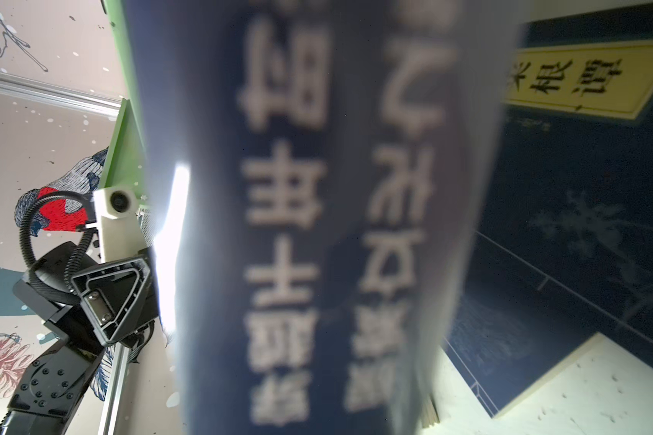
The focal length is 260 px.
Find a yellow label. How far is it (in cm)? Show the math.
Location: (600, 79)
Edge pixels: (585, 44), (585, 113)
Span in pixels = 113 − 44 = 69 px
Real span ≈ 3.5 cm
Distance from the camera = focal length × real span / span in pixels = 260 × 3.5 / 69 = 13.2 cm
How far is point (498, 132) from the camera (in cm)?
18.0
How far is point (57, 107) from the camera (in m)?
0.740
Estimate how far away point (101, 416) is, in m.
0.583
